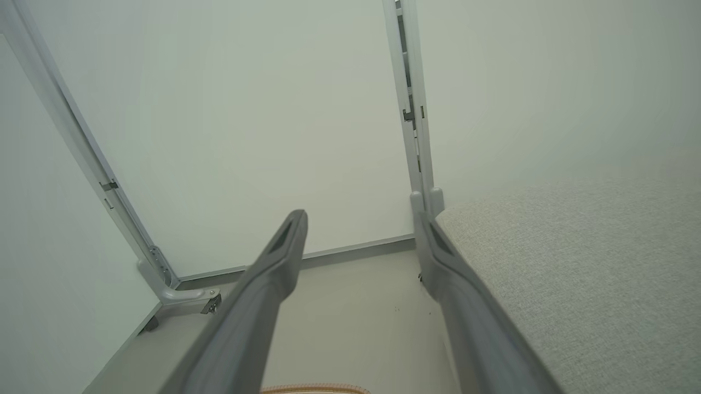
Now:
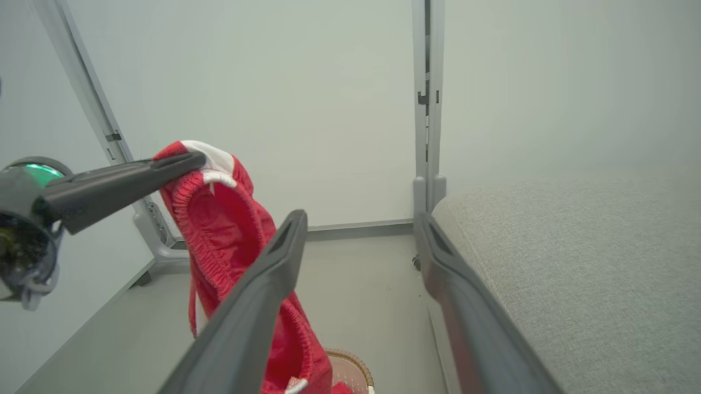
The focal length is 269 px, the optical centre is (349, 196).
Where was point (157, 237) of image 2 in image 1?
[161, 280]
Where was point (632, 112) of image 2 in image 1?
[619, 103]
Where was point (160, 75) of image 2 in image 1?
[150, 121]
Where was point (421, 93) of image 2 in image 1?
[406, 110]
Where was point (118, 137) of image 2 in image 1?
[115, 185]
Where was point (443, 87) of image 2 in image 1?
[426, 101]
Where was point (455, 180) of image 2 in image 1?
[451, 191]
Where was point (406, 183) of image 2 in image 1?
[402, 198]
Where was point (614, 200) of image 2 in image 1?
[610, 201]
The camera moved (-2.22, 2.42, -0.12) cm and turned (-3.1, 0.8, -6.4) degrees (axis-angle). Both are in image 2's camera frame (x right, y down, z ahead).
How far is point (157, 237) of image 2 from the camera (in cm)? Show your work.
Match in image 1: (161, 280)
Lens distortion: small
Without the rotation = (161, 280) rotated by (3.1, -0.8, 6.4) degrees = (151, 244)
Parallax in y = 244 − 237 = 7 px, too small to triangulate
Depth by eye ≈ 90.7 cm
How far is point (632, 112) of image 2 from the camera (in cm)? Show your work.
Match in image 1: (619, 103)
Lens distortion: too large to triangulate
Depth by eye ≈ 75.6 cm
